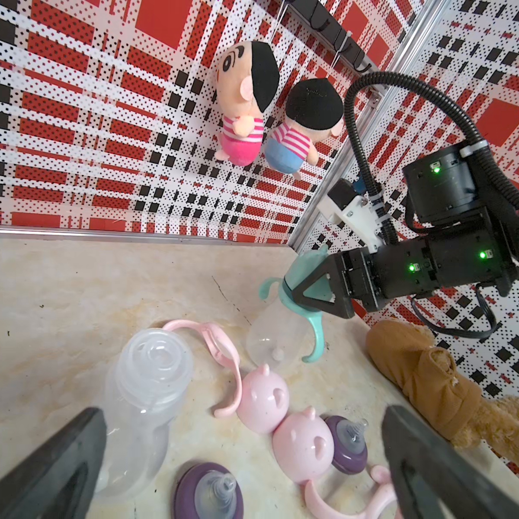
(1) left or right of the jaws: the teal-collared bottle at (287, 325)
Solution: right
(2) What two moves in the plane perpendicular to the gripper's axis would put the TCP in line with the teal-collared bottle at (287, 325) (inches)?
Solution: right 2.5 inches, then down 6.9 inches
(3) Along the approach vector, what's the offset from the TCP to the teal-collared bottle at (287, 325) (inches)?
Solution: 10.2 inches
